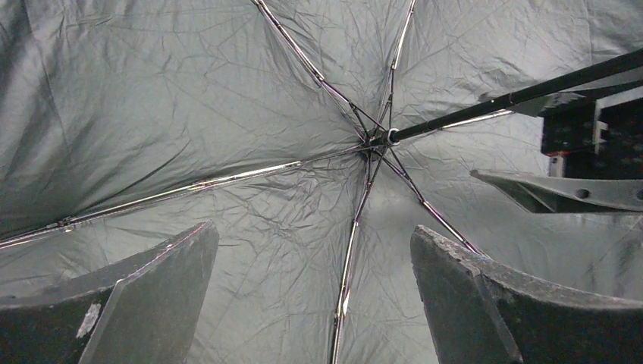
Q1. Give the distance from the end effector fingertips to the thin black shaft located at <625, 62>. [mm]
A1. 243 millimetres

